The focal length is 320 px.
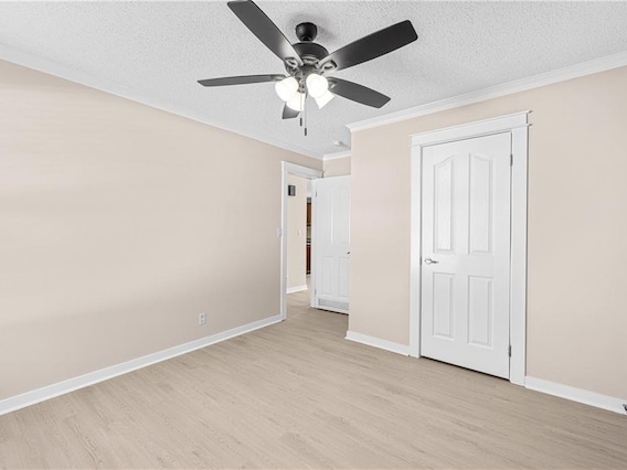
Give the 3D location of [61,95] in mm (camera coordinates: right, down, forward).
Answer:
(-1937, -1072, 2404)

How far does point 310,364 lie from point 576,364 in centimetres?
210

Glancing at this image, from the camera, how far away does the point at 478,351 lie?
2.86m

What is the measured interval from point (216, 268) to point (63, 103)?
200cm

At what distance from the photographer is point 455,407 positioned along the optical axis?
2306mm

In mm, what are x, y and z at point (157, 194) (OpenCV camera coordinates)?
(-1500, -387, 3022)

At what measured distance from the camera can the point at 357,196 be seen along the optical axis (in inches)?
145

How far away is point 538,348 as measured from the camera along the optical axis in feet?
8.45

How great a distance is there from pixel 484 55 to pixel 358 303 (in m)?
2.58

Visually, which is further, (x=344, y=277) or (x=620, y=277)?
(x=344, y=277)

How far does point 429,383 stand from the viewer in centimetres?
268

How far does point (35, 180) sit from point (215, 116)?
1.74 meters

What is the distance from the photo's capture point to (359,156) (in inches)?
144

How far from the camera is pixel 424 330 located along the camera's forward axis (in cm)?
317

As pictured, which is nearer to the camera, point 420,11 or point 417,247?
point 420,11

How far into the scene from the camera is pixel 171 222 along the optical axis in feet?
10.3

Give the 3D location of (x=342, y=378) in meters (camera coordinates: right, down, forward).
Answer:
(0.25, 1.24, 2.73)

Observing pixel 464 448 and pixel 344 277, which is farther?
pixel 344 277

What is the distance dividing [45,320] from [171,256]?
1.08 meters

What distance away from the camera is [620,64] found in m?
2.27

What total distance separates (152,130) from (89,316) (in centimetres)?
173

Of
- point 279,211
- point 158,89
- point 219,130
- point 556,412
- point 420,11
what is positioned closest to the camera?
point 420,11

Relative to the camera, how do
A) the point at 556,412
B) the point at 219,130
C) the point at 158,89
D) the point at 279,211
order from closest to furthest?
the point at 556,412
the point at 158,89
the point at 219,130
the point at 279,211
